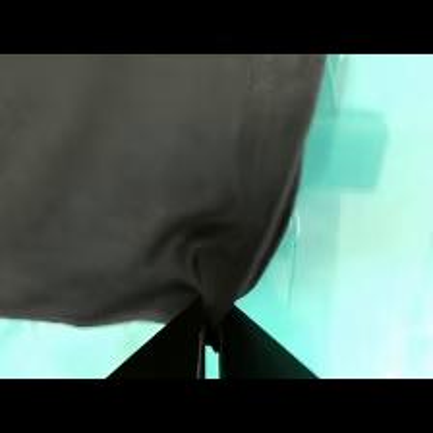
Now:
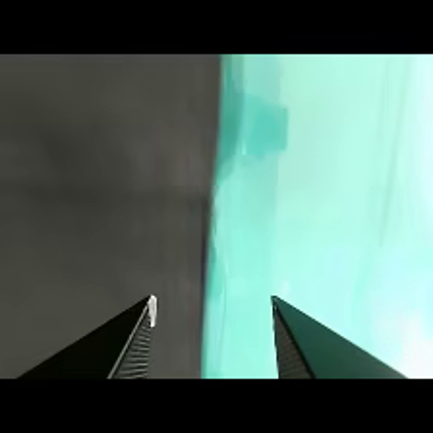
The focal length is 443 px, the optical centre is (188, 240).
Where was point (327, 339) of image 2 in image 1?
on the gripper
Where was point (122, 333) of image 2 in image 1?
on the gripper
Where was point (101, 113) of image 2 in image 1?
out of view
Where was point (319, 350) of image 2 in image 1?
on the gripper
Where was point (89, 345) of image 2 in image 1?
on the gripper
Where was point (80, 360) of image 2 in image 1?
on the gripper
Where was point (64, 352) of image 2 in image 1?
on the gripper
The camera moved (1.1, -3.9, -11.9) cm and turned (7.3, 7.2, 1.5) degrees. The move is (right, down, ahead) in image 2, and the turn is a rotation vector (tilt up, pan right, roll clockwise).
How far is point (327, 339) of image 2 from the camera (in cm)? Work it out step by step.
In image 1: it moves with the camera, so can't triangulate
Depth ≈ 13.1 cm
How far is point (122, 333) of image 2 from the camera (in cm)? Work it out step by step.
In image 1: it moves with the camera, so can't triangulate
Depth ≈ 12.9 cm
